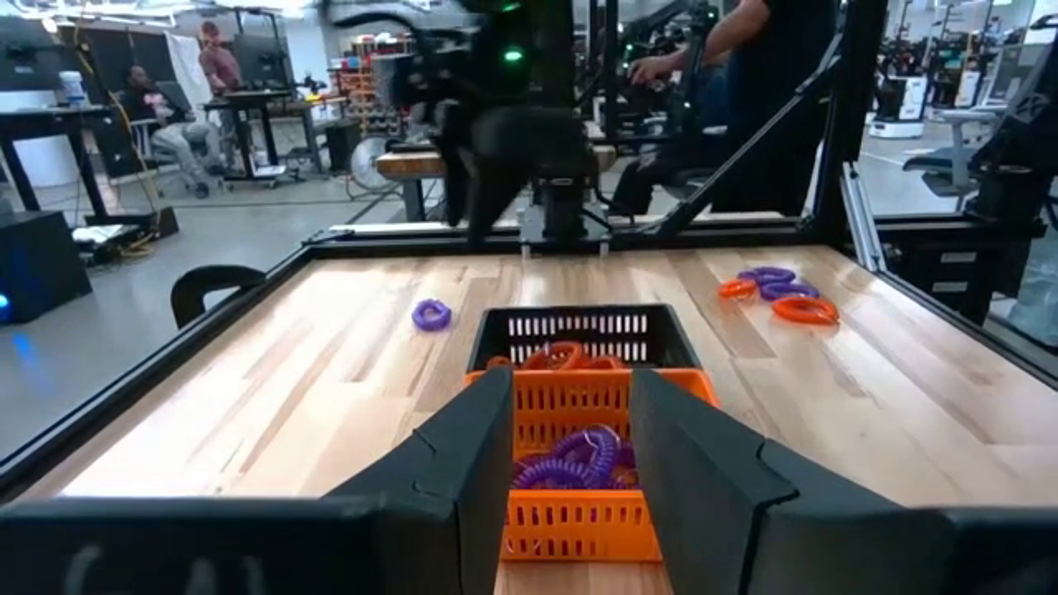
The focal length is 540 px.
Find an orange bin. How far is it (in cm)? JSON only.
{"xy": [579, 526], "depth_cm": 26.9}
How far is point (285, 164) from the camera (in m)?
4.48
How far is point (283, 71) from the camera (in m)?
4.28
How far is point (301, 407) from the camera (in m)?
0.43
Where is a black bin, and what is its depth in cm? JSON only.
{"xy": [637, 333], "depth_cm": 45.6}
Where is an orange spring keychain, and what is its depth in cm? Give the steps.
Location: (810, 311)
Opposite edges: (774, 309), (835, 309)
Size in the image = 835 - 774 = 61 px
True size ~ 6.0 cm
Depth = focal length * true size / size in the image = 540 * 6.0 / 61 = 53.1 cm
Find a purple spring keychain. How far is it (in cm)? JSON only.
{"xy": [432, 314], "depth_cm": 59.5}
